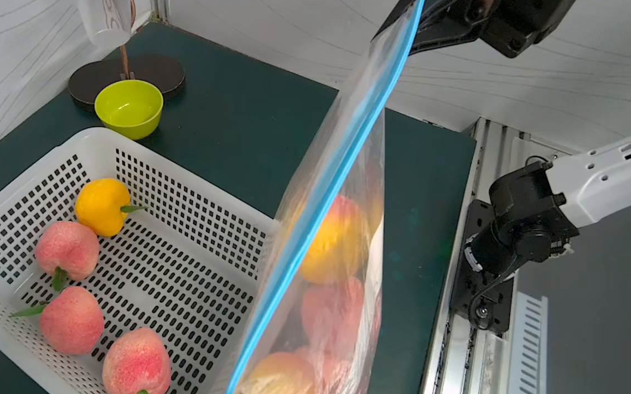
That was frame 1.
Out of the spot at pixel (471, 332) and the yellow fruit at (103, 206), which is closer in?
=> The yellow fruit at (103, 206)
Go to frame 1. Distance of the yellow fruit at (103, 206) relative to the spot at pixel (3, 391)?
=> 22.8 cm
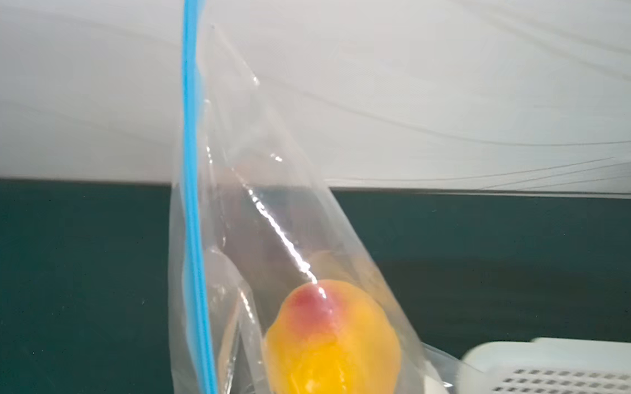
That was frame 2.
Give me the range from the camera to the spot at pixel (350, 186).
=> 48.2 cm
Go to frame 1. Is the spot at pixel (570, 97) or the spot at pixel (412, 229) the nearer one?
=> The spot at pixel (412, 229)
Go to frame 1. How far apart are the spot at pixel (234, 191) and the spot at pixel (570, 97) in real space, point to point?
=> 57.9 cm
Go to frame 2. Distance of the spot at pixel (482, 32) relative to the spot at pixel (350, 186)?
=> 19.3 cm
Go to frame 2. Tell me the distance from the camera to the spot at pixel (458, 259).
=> 44.6 cm
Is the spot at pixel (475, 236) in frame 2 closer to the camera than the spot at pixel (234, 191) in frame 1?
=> Yes
